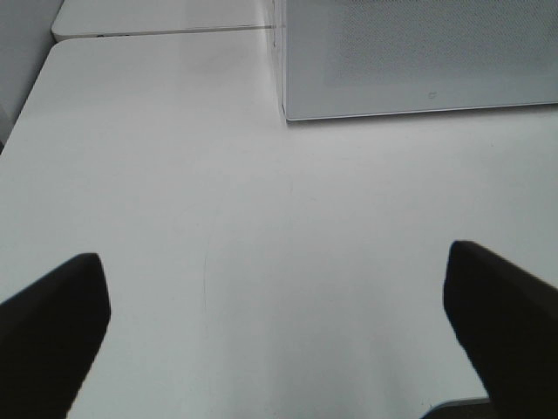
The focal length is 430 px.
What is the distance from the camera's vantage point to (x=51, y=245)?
0.443 metres

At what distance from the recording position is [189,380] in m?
0.353

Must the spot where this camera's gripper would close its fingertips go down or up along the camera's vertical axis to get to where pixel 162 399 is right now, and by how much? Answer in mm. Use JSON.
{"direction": "down", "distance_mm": 134}

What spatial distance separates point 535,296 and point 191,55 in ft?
2.132

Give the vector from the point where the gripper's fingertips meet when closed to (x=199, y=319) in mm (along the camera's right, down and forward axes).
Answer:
(-70, 84, 266)

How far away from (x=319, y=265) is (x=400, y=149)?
7.54 inches

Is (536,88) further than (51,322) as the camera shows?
Yes

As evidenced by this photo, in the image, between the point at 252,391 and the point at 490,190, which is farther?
the point at 490,190

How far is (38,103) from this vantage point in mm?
598

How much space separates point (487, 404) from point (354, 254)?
0.162m

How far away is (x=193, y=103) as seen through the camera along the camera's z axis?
1.936 feet

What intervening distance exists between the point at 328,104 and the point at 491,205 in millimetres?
213

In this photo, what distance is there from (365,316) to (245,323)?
0.352 ft

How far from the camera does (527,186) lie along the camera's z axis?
47.8 centimetres

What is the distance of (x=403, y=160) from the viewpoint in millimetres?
509

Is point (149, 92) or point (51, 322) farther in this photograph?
point (149, 92)

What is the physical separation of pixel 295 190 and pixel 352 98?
135 millimetres

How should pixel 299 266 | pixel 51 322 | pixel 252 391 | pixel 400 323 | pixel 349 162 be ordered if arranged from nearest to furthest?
pixel 51 322
pixel 252 391
pixel 400 323
pixel 299 266
pixel 349 162

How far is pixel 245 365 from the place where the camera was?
0.359m

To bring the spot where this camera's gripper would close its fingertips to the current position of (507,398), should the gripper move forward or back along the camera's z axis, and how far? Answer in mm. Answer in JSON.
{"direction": "back", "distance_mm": 24}

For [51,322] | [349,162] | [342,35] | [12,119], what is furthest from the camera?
[12,119]

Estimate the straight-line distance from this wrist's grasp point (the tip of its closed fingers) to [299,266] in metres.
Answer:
0.302

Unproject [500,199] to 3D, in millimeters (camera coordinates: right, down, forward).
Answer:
(239, 10, 467)

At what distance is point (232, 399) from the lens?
34.3cm

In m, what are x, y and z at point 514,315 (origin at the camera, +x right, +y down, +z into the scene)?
(0.051, 0.027, 0.092)

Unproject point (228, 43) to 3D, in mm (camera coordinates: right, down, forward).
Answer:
(-77, -234, 687)

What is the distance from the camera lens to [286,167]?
50.7 centimetres
